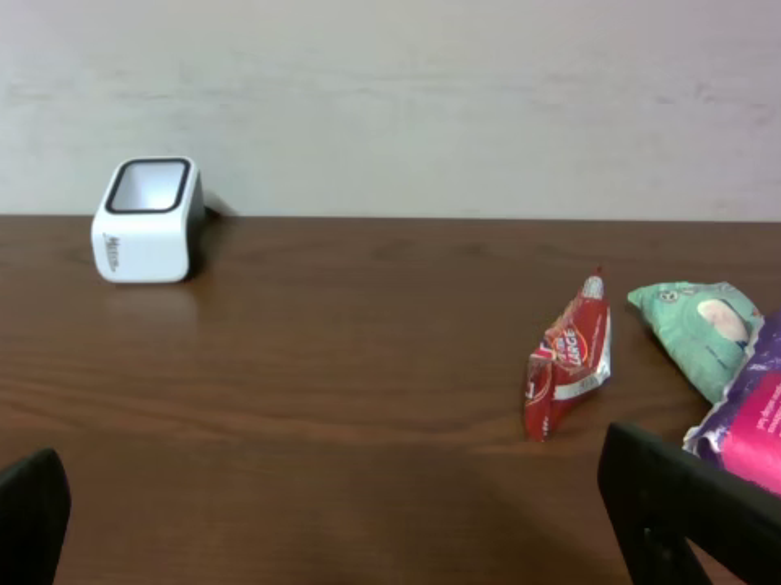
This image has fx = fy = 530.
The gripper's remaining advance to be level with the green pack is 24.7 centimeters.
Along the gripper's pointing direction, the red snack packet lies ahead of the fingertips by 21.1 centimeters.
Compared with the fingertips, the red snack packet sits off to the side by 15.6 centimeters to the right.
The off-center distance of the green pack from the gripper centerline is 26.2 centimeters to the right.
